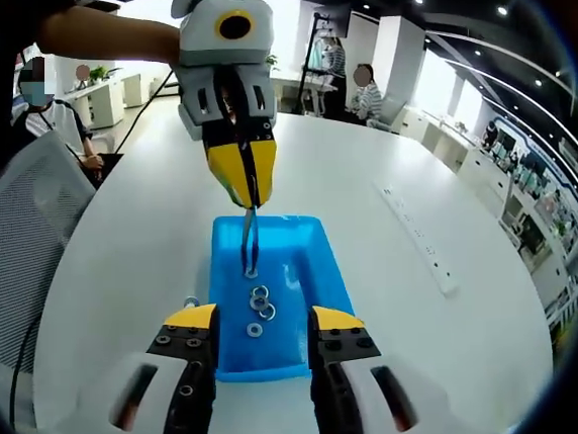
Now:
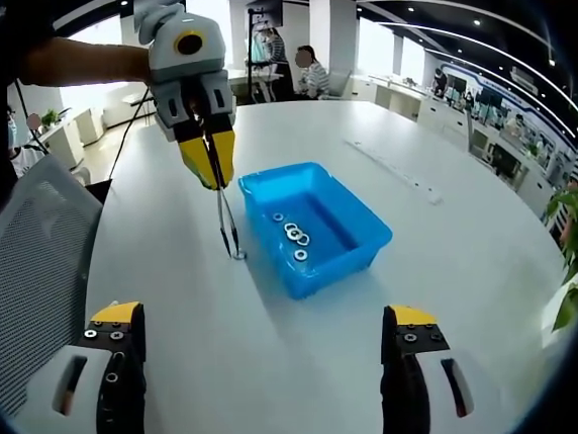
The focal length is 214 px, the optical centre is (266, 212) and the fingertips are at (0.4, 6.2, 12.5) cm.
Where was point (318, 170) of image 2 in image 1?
[318, 228]
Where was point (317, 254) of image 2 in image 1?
[274, 334]
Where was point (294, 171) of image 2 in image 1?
[289, 224]
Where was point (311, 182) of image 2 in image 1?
[308, 239]
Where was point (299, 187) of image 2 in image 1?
[292, 242]
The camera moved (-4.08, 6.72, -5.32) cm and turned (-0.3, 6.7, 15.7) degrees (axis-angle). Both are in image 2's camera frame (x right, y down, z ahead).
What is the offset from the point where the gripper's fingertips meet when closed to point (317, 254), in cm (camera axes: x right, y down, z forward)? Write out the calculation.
Same point in image 1: (274, 334)
Lens distortion: too large to triangulate
Depth: about 24.4 cm
Right of the camera: about 6.1 cm
Down from the camera: about 5.0 cm
From the fingertips = (right, down, depth) - fingertips = (6.1, 5.0, 24.4) - (0.4, 6.2, 12.5) = (5.7, -1.2, 11.9) cm
If I closed now, would that point be between the fingertips? no
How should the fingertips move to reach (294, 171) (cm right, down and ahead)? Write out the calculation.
Same point in image 1: (289, 224)
Lens distortion: small
Without the rotation = (289, 224) rotated by (0.3, -6.7, -15.7) degrees = (266, 220)
Parallax in y = 220 - 171 = 49 px
Pixels from centre = 220 - 212 = 8 px
Depth = (focal length * move down - pixels from centre * move ahead) / parallax = (214 * 6.72 - 8 * (-5.32)) / 49 = (1438.08 - (-42.56)) / 49 = 1480.64 / 49 = 30.2 cm
Right of the camera = (x - centre x) * depth / focal length = (294 - 266) * 30.2 / 214 = 4.0 cm
Down from the camera = (y - centre y) * depth / focal length = (171 - 212) * 30.2 / 214 = -5.8 cm
From the fingertips = (right, down, depth) - fingertips = (4.0, -5.8, 30.2) - (0.4, 6.2, 12.5) = (3.6, -12.0, 17.7) cm
If I closed now, would that point be between the fingertips? no
